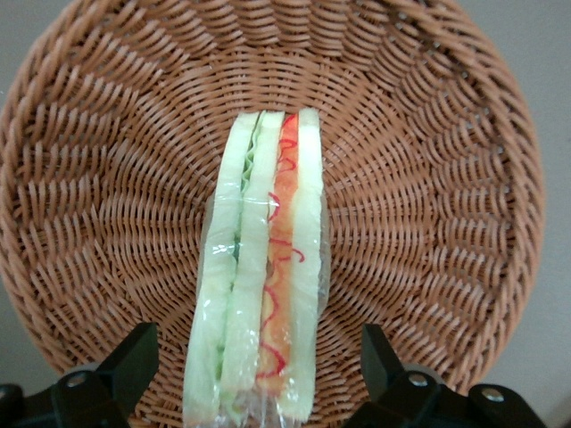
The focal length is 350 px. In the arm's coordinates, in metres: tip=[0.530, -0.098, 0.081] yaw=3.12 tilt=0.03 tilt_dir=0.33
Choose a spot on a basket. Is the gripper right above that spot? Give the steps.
Basket: pixel (428, 178)
Where the gripper would land: (262, 329)
Gap right in the image ~ 0.100 m
Gap up in the image ~ 0.066 m
Image right, in the arm's axes = (cos(yaw), sin(yaw)) = (cos(3.12), sin(3.12)) = (-1.000, 0.022)
Image up, in the arm's axes = (-sin(yaw), cos(yaw)) = (-0.022, -1.000)
Move = gap right * image right + gap up * image up = 0.100 * (-1.000, 0.022) + 0.066 * (-0.022, -1.000) = (-0.101, -0.064) m
Goal = tip + move = (0.530, -0.098) + (-0.101, -0.064) = (0.429, -0.162) m
Length of the move = sqrt((-0.101)**2 + (-0.064)**2) = 0.120 m
Lined up (within 0.02 m)? 0.120 >= 0.02, so no
